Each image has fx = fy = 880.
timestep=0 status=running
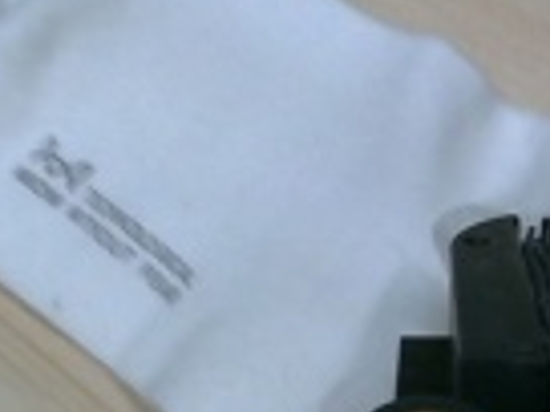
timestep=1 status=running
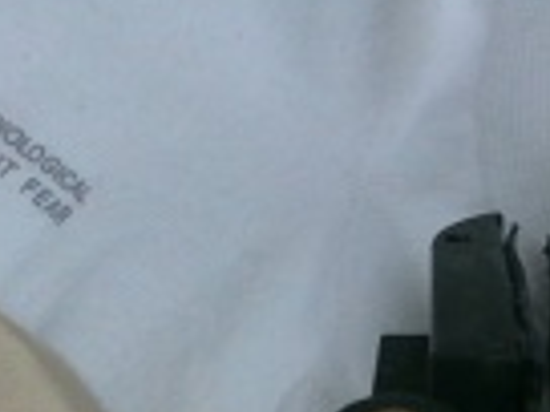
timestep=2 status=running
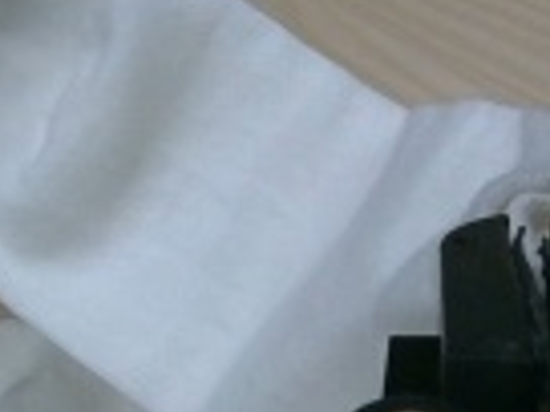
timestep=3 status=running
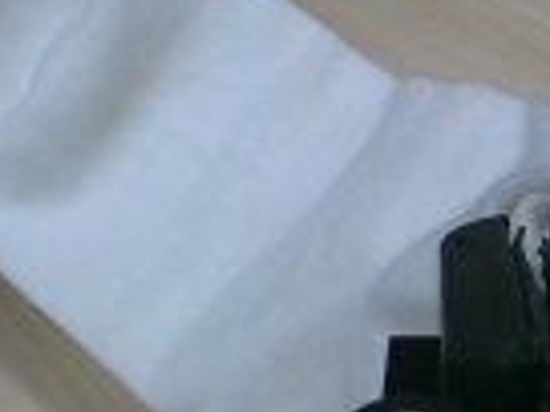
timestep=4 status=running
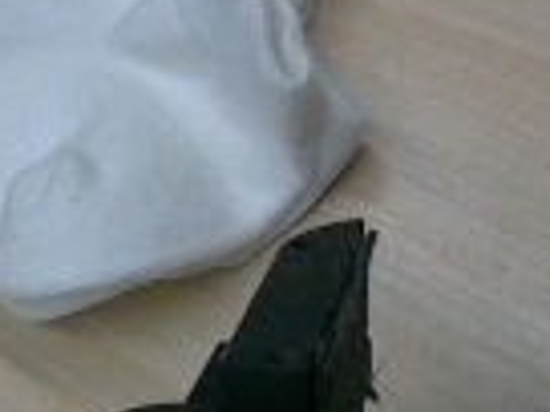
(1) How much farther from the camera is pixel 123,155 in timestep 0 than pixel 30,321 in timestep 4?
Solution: 2.4 cm
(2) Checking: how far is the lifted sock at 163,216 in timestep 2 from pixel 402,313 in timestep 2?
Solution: 7.1 cm
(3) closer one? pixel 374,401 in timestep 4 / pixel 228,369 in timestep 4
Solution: pixel 228,369 in timestep 4
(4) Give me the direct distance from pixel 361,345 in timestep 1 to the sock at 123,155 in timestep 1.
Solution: 5.5 cm
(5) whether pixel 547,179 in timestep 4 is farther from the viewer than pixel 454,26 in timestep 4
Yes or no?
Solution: no
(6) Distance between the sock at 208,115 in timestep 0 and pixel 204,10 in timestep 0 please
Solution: 2.5 cm
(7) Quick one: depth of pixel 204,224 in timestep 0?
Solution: 15.9 cm
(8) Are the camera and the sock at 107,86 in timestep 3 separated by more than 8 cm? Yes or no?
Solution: yes
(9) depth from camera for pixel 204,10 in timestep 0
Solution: 18.3 cm
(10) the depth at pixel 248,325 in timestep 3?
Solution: 16.5 cm
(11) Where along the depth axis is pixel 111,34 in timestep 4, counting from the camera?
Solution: 16.3 cm
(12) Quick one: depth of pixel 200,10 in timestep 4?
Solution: 15.4 cm
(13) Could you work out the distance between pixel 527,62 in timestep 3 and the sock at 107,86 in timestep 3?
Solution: 10.2 cm
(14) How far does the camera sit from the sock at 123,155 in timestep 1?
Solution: 13.5 cm
